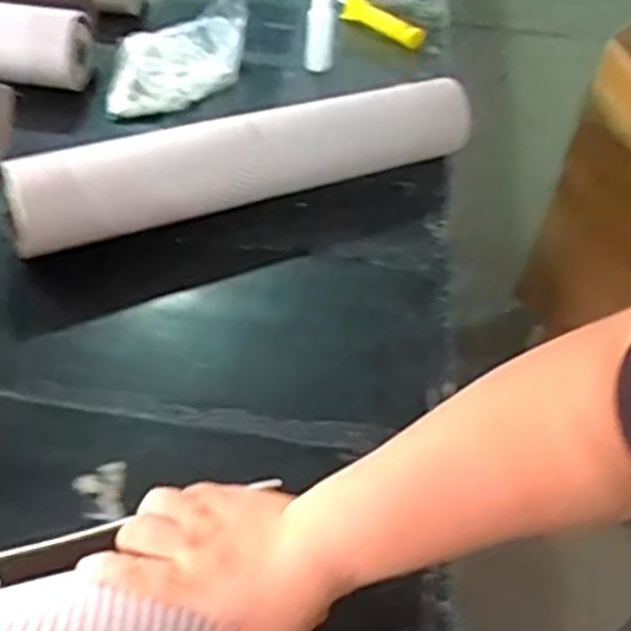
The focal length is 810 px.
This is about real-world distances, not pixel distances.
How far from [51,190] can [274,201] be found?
248 millimetres

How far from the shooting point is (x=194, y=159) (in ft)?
2.809

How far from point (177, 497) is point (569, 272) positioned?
157.8 centimetres

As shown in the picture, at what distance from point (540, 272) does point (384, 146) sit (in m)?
1.081

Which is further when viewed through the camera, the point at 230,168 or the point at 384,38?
the point at 384,38

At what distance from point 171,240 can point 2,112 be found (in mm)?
303

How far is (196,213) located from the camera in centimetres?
88.7

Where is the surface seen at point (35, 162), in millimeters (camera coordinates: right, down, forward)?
(-272, -149, 775)

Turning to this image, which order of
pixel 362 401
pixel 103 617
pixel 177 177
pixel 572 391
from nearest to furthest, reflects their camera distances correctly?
1. pixel 572 391
2. pixel 103 617
3. pixel 362 401
4. pixel 177 177

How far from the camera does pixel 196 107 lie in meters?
1.104

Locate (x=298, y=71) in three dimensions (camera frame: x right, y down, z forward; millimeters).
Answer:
(-26, -354, 1210)

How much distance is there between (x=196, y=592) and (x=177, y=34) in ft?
2.952

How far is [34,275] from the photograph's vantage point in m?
0.824

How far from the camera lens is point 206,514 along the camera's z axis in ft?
1.591

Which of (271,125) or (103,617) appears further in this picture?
(271,125)

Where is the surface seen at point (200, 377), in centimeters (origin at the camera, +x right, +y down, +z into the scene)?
(-10.3, 5.5, 72.0)

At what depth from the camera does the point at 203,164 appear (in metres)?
0.866

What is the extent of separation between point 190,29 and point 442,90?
38.1cm

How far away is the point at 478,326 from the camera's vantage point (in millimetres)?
2066

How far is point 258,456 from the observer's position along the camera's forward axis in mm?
672

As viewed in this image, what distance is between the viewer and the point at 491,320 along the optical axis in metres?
2.115

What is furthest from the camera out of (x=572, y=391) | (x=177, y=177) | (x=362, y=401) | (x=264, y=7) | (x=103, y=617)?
(x=264, y=7)

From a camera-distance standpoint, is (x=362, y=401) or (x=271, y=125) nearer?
(x=362, y=401)
